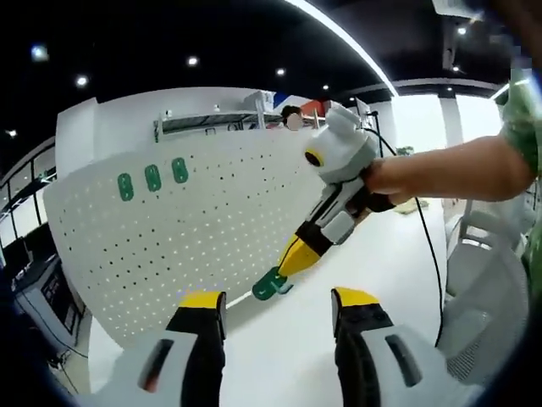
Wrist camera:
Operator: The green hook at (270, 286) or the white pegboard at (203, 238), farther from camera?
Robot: the white pegboard
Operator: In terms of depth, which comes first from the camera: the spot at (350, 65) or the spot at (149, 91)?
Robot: the spot at (149, 91)
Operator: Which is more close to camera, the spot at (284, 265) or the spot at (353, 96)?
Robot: the spot at (284, 265)
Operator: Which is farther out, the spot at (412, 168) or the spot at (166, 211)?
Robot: the spot at (166, 211)
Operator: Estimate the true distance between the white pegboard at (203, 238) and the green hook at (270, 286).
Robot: roughly 191 mm
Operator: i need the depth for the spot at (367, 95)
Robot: roughly 4146 mm
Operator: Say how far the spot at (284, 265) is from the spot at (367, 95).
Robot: roughly 5986 mm
